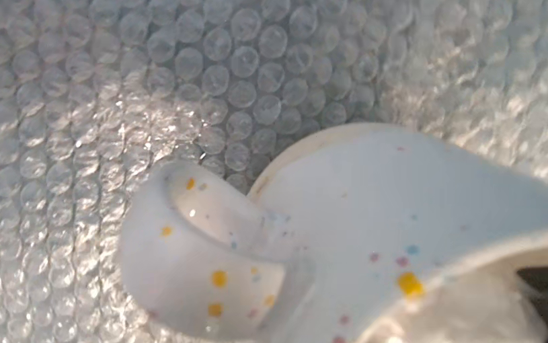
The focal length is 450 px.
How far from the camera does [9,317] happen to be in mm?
166

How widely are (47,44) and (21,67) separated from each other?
11 mm

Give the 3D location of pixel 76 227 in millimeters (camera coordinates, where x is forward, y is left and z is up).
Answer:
(157, 71, -19)

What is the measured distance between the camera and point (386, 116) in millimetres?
165

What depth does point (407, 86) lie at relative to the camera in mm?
162

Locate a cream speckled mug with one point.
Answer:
(351,224)

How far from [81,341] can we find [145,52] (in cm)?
10.9

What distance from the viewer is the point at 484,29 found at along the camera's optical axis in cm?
15.9

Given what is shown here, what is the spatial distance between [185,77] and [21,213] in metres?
0.07

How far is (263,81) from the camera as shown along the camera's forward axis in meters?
0.15

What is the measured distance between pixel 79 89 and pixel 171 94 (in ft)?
0.10

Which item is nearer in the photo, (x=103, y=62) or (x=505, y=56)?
(x=103, y=62)

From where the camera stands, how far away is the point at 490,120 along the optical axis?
0.571 ft

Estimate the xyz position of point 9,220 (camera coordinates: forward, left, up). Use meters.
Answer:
(0.151, 0.095, -0.017)

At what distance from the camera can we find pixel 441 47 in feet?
0.52

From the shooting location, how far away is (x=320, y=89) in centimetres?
15.7

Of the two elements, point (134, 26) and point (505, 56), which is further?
point (505, 56)
